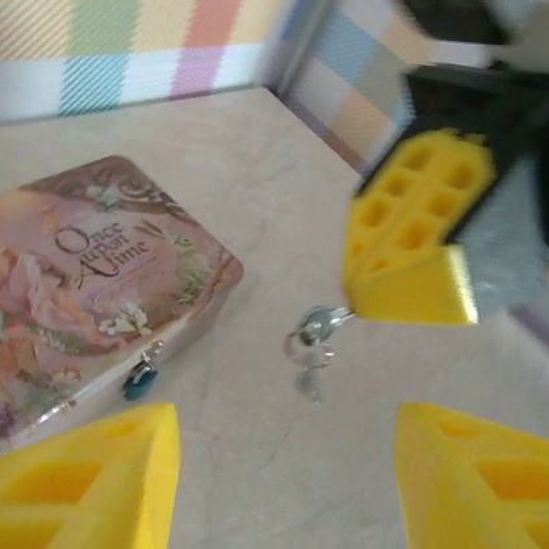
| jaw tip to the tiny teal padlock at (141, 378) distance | 0.339 m. |
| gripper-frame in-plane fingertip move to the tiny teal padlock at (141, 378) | 0.111 m left, 0.205 m down. |
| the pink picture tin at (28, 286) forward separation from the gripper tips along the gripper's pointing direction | 0.249 m. |
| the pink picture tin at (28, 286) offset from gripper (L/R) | 0.184 m left. |
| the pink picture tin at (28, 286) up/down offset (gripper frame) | 0.124 m down. |
